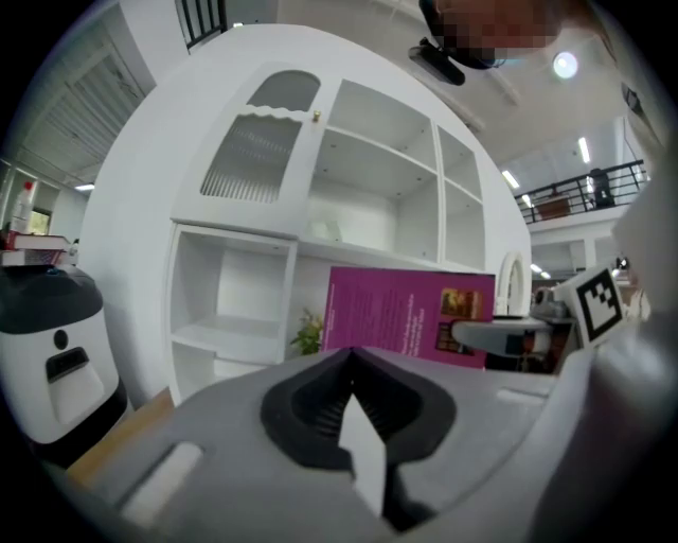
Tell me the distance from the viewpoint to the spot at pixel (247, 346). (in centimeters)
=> around 30.4 cm
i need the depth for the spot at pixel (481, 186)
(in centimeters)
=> around 53.0 cm
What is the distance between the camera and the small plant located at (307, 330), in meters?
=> around 0.488 m
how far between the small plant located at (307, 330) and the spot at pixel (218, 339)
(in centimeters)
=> around 26.0 cm
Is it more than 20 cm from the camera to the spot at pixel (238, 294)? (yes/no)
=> yes
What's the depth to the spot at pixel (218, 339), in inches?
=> around 11.6 in
